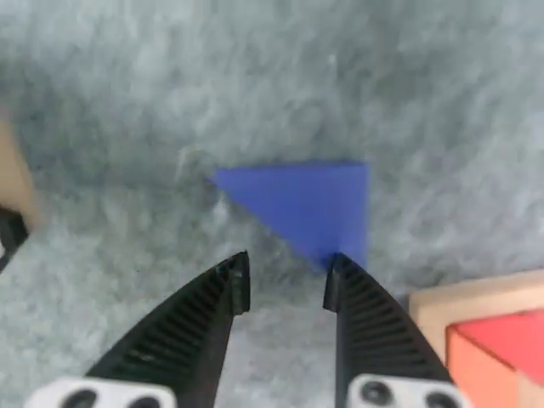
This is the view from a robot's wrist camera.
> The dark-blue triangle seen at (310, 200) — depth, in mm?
roughly 126 millimeters
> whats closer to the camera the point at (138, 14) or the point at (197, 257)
the point at (138, 14)
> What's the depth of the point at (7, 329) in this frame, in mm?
roughly 136 millimeters
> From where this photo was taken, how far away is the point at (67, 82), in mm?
roughly 110 millimeters
